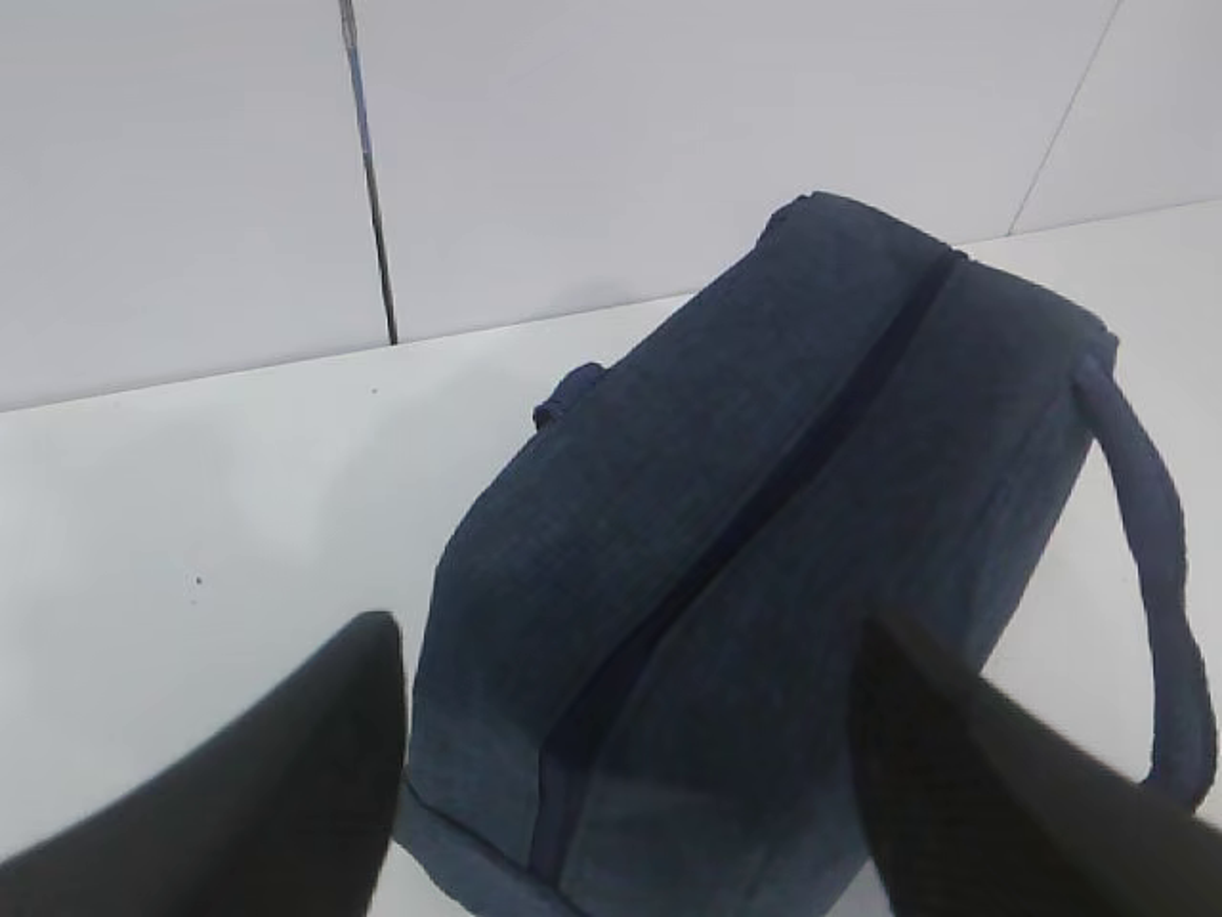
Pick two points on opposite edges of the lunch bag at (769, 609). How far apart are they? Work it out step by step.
Physical size ≈ 13.2 cm
Opposite edges: (683, 307), (847, 880)
Size in pixels = sqrt((847 - 683)^2 + (880 - 307)^2) = 596 px
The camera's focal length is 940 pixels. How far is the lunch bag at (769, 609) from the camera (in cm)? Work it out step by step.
Depth = focal length * physical size / size in pixels = 940 * 13.2 / 596 = 20.8 cm
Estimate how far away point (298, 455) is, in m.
0.393
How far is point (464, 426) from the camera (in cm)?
41.7
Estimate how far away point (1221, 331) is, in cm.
55.2
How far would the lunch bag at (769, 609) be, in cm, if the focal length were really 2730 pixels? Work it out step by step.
Depth = focal length * physical size / size in pixels = 2730 * 13.2 / 596 = 60.5 cm
